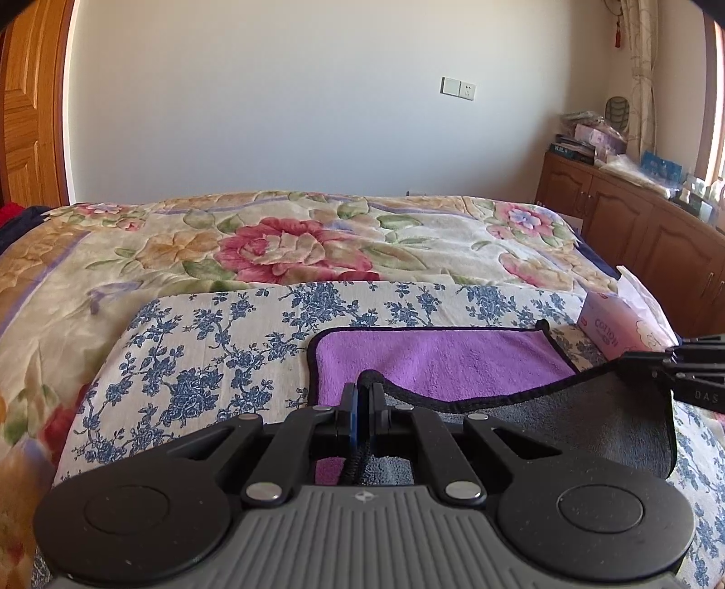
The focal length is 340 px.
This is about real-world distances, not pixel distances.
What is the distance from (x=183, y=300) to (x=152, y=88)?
1.360 metres

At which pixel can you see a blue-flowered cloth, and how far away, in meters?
[218, 345], 0.303 meters

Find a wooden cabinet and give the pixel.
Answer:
[635, 218]

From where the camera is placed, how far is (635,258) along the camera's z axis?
3.301 feet

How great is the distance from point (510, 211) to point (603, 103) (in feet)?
4.795

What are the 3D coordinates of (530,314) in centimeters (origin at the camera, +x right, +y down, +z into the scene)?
(22.2, 0.0, 42.0)

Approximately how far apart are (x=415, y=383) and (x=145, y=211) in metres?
0.700

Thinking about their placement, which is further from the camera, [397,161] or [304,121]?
[397,161]

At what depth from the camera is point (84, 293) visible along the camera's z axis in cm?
36.1

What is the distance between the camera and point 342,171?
4.635ft

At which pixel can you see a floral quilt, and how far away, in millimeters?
(295,249), 544 millimeters

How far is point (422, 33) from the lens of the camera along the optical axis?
1085 mm

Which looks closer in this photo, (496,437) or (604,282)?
(496,437)

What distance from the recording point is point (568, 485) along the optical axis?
0.181 ft

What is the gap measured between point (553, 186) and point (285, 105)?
1.355 meters

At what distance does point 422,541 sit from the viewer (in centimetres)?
4.6

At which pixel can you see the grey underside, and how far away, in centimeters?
(603, 431), 17.1 centimeters

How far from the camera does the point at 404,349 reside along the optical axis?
323 millimetres

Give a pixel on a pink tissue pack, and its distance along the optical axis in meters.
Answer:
(612, 326), 0.335 meters

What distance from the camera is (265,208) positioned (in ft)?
2.191

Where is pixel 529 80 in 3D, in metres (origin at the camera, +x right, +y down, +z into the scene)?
(0.823, -1.171, 1.245)

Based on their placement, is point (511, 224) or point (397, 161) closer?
point (511, 224)
